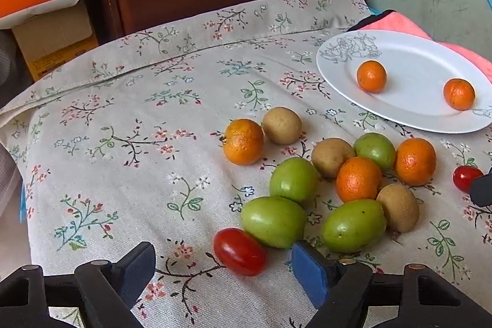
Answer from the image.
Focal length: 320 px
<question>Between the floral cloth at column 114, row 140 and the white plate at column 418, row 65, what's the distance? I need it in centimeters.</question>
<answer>I get 33.0 cm.</answer>
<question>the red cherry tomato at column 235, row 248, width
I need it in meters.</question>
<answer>About 0.020 m, judging by the image.</answer>
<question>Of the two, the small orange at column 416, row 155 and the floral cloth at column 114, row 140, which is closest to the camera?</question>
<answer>the small orange</answer>
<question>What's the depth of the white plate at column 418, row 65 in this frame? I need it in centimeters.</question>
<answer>About 30.3 cm.</answer>
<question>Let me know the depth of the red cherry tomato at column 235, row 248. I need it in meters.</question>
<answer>I'd say 0.156 m.</answer>
